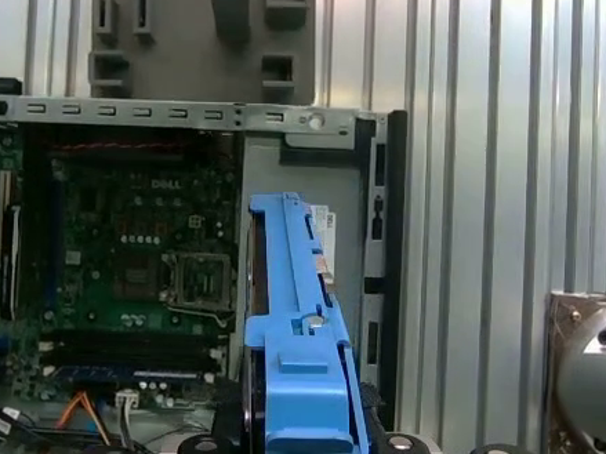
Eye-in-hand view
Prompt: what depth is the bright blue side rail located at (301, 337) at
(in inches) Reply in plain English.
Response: From where the picture was taken, the bright blue side rail located at (301, 337) is about 5.8 inches away.

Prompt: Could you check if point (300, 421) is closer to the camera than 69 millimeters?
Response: no

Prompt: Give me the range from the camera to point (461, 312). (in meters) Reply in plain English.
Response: The camera sees point (461, 312) at a depth of 0.533 meters.

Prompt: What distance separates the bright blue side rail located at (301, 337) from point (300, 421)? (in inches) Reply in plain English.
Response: Straight-line distance, the bright blue side rail located at (301, 337) to point (300, 421): 1.1 inches.

